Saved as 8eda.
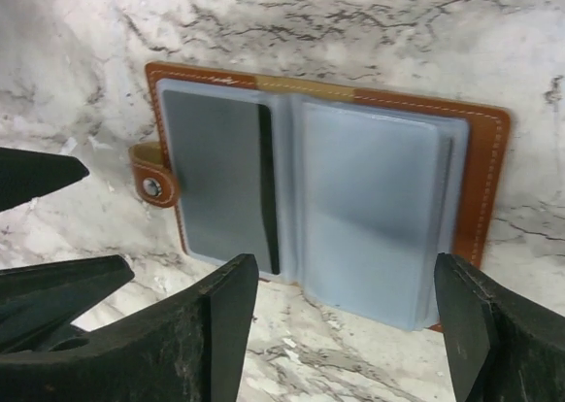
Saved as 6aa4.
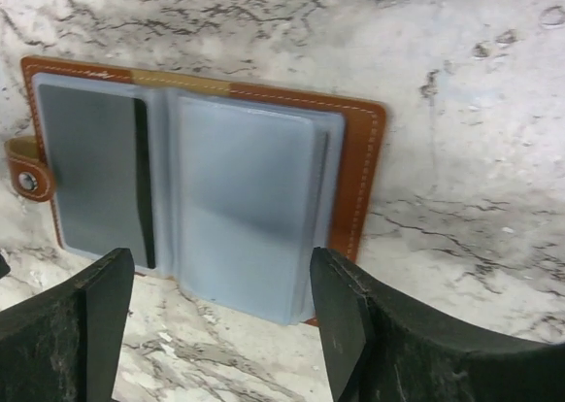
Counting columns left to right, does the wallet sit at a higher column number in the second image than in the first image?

No

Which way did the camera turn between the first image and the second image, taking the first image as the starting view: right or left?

Right

